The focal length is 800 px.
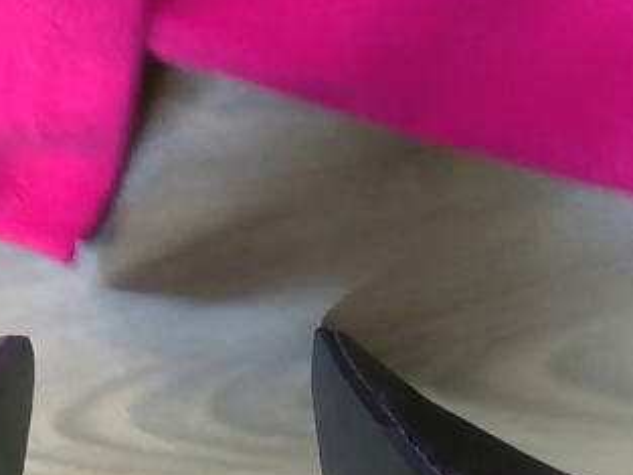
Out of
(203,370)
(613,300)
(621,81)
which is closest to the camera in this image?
(621,81)

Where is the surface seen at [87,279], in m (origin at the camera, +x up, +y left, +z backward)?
(-0.009, 0.047, -0.159)

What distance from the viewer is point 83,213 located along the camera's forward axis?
148mm

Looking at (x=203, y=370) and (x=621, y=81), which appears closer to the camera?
(x=621, y=81)

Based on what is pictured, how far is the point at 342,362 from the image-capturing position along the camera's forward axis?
125 mm

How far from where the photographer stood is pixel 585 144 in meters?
0.12

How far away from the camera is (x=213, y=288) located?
6.04 inches

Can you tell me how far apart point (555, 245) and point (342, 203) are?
0.04 metres

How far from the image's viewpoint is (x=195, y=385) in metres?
0.16

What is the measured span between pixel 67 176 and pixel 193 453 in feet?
0.23

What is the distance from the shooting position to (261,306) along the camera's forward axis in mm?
153

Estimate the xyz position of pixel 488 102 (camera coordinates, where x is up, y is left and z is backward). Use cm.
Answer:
(2.0, -2.5, -12.2)

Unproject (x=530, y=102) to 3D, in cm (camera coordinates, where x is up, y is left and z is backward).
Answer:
(1.9, -3.0, -12.0)

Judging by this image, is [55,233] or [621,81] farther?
[55,233]

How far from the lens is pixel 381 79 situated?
121 millimetres

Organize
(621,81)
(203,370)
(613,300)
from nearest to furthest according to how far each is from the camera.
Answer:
(621,81) < (613,300) < (203,370)

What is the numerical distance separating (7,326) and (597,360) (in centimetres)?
11.8

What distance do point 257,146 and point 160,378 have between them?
5.8 cm

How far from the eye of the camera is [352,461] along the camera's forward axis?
0.11m

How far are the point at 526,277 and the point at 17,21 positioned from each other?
0.298 ft

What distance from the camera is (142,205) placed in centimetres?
14.8

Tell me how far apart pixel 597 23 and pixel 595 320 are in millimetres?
51

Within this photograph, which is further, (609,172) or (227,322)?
(227,322)
